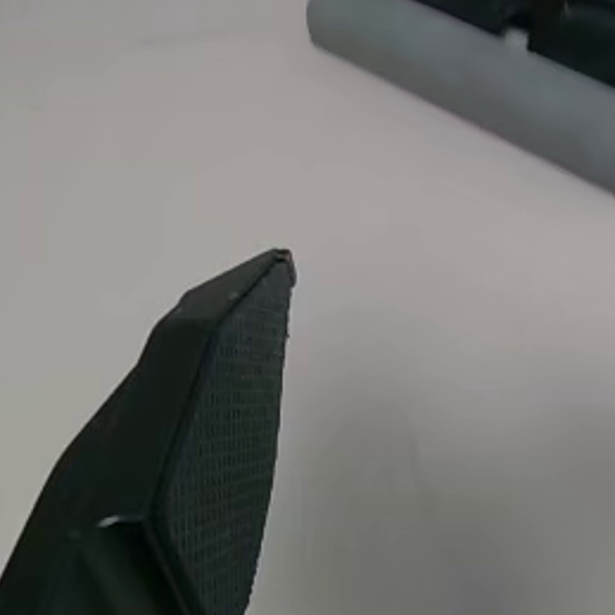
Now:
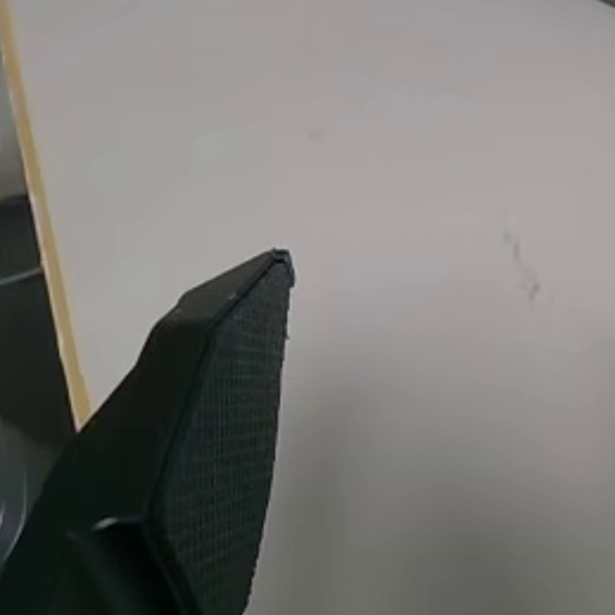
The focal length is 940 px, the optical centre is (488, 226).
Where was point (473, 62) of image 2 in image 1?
[373, 224]
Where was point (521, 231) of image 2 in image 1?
[418, 428]
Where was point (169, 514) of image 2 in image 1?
on the gripper
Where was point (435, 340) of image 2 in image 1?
[333, 567]
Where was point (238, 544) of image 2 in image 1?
on the gripper
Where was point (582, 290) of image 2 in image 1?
[477, 496]
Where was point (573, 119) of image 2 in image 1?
[471, 287]
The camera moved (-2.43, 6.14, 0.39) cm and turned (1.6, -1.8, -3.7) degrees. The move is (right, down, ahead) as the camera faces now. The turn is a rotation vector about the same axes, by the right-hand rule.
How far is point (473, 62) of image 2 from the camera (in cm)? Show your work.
Match in image 1: (373, 224)
Lens distortion: small
Corrected for the turn = (373, 224) rotated by (-1.6, 1.8, 3.7) degrees = (402, 244)
Parallax in y = 244 - 62 = 182 px
Pixels from centre = 244 - 226 = 18 px
Depth = (focal length · move down - pixels from centre · move ahead) / parallax = (940 · 6.14 - 18 · 0.39) / 182 = (5771.6 - 7.02) / 182 = 5764.58 / 182 = 31.7 cm
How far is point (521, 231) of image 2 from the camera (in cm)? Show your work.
Match in image 1: (418, 428)
Lens distortion: small
Corrected for the turn = (418, 428) rotated by (-1.6, 1.8, 3.7) degrees = (433, 451)
Parallax in y = 451 - 231 = 220 px
Pixels from centre = 451 - 226 = 225 px
Depth = (focal length · move down - pixels from centre · move ahead) / parallax = (940 · 6.14 - 225 · 0.39) / 220 = (5771.6 - 87.75) / 220 = 5683.85 / 220 = 25.8 cm
